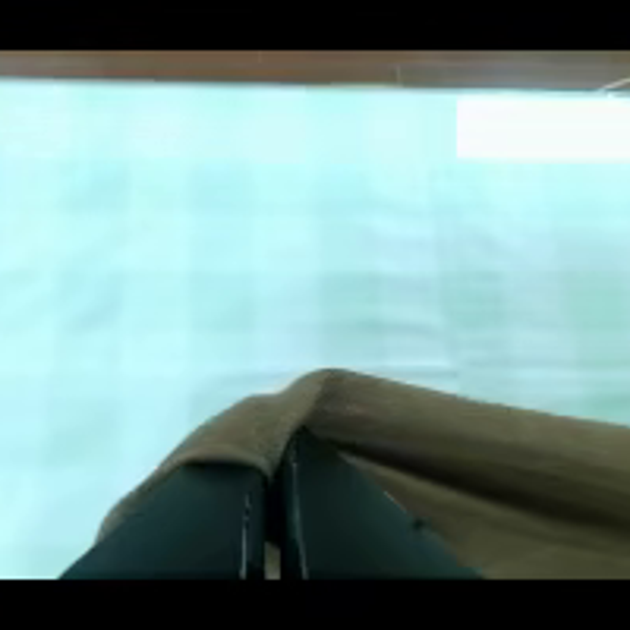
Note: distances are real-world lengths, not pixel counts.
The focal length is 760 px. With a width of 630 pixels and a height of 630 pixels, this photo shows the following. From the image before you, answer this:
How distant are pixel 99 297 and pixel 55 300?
0.081ft

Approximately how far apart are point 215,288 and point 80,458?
122mm

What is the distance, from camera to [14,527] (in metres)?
0.383

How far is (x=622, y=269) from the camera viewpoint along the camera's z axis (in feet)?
1.556

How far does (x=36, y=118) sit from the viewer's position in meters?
0.464

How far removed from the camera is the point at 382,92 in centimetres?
49.8

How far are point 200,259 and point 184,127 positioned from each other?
0.091 m

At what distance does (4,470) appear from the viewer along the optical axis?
0.392 metres

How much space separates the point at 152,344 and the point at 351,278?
0.402 feet

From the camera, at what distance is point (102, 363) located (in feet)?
1.369

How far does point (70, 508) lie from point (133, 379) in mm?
76

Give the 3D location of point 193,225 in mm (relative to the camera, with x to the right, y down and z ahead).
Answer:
(-73, -54, 452)

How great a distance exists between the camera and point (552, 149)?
0.497m

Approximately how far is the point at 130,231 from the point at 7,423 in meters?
0.130

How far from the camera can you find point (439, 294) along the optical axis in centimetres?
45.4

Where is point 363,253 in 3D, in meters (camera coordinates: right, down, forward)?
(0.029, -0.037, 0.458)

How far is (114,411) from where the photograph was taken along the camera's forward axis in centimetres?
40.9

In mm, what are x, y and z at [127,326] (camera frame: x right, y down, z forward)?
(-106, 6, 426)
